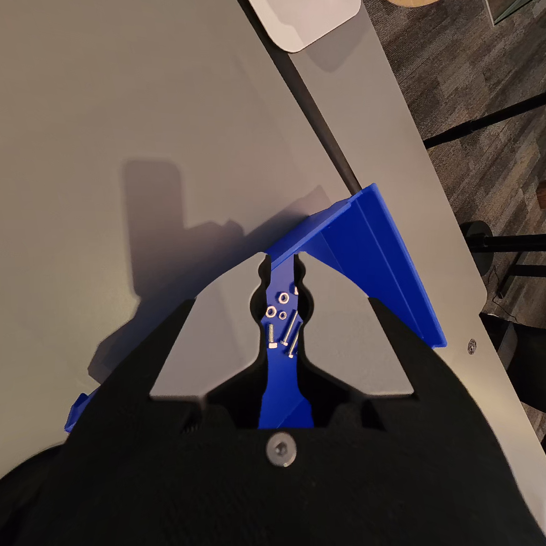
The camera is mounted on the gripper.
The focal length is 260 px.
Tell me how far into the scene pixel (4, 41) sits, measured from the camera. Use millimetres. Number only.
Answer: 200
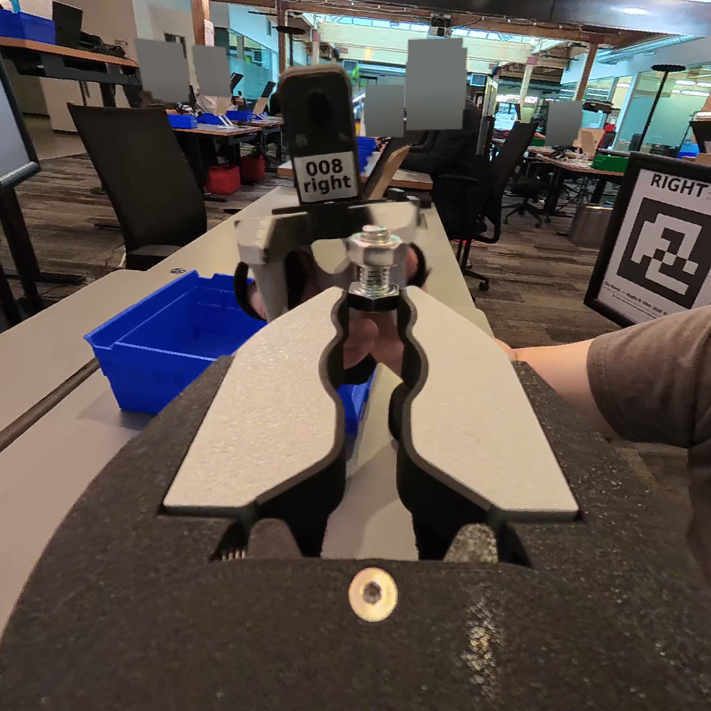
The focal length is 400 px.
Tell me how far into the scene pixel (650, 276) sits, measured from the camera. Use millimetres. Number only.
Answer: 678
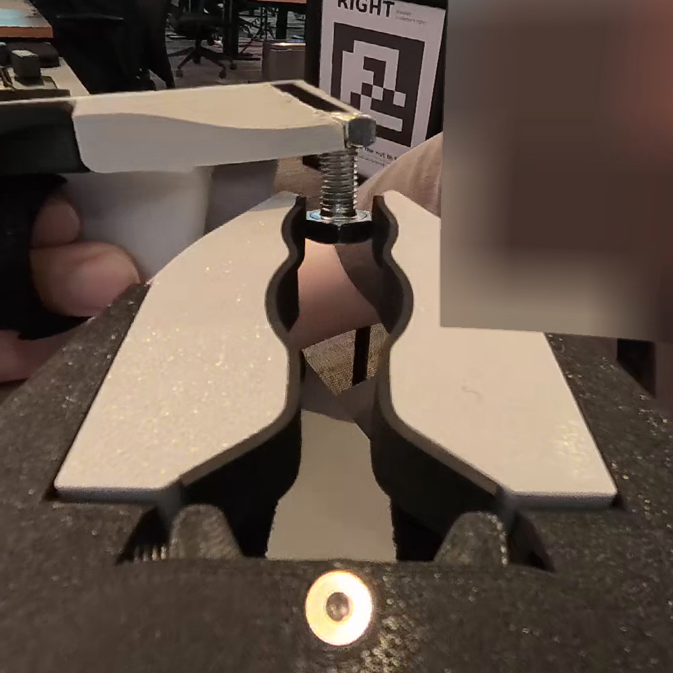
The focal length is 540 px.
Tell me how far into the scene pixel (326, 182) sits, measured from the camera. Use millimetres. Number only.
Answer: 127
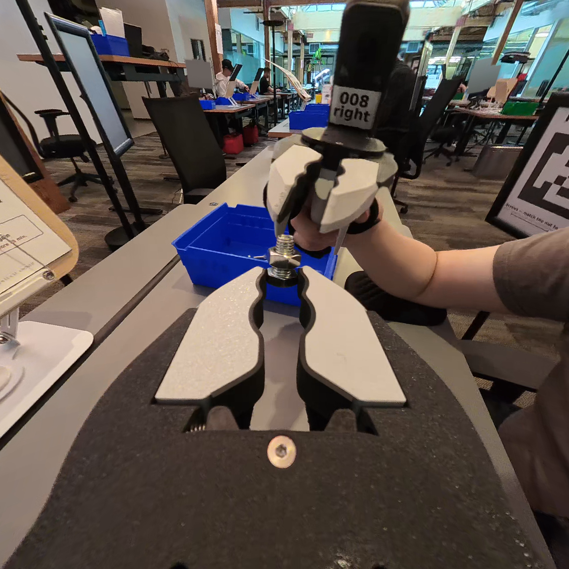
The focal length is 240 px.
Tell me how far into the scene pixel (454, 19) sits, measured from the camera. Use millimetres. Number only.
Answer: 4839
